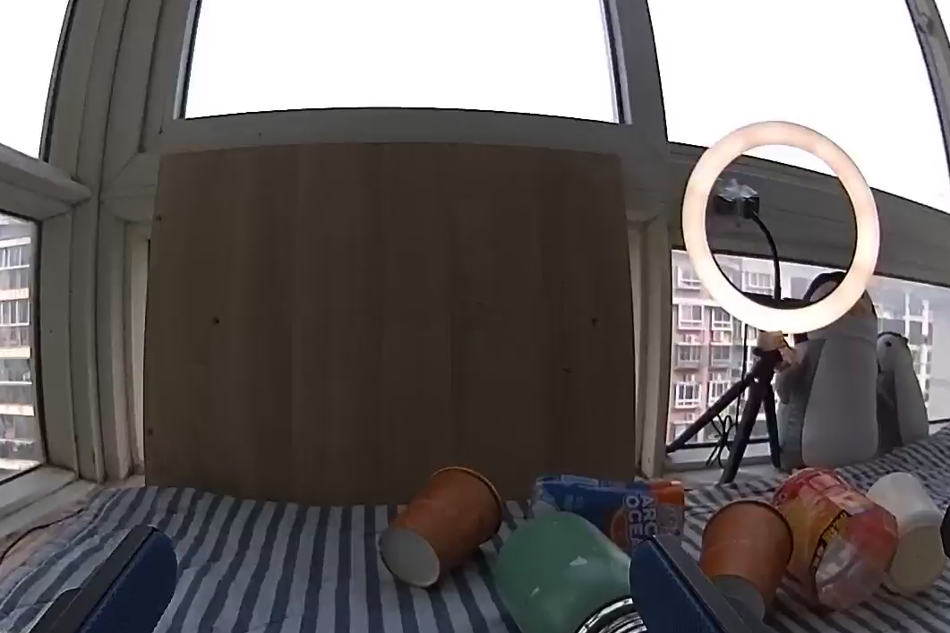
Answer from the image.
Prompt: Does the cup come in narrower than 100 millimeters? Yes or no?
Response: Yes

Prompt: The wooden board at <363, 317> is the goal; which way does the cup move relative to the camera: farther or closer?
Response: farther

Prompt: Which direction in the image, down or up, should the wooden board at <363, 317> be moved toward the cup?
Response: down

